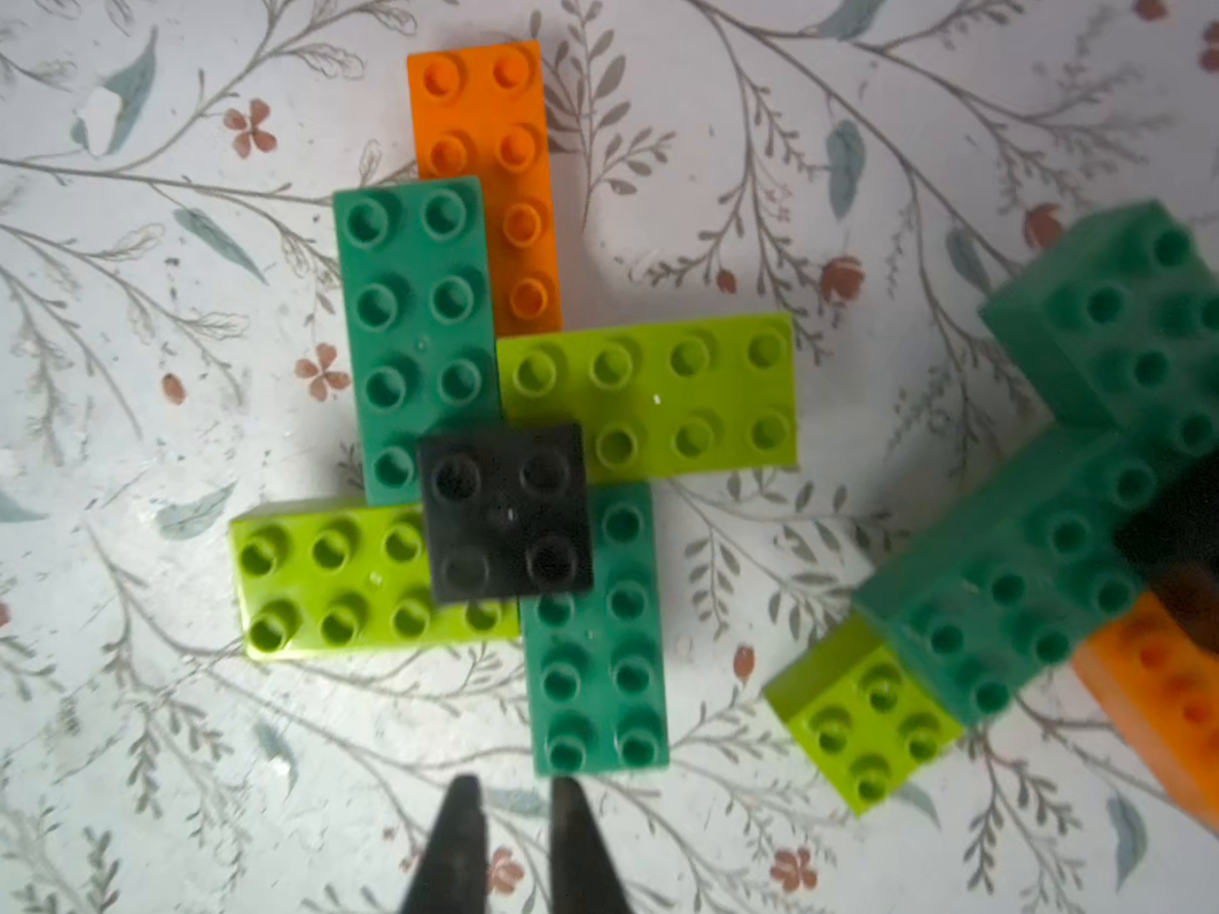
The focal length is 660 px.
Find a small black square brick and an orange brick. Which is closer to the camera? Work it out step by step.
Small black square brick: pixel (501, 480), depth: about 12.5 cm
Orange brick: pixel (475, 90), depth: about 15.5 cm
Compare the depths: 12.5 < 15.5
Closer to the camera: small black square brick
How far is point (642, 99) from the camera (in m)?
0.17
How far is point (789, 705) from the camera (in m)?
0.18
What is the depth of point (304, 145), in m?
0.18
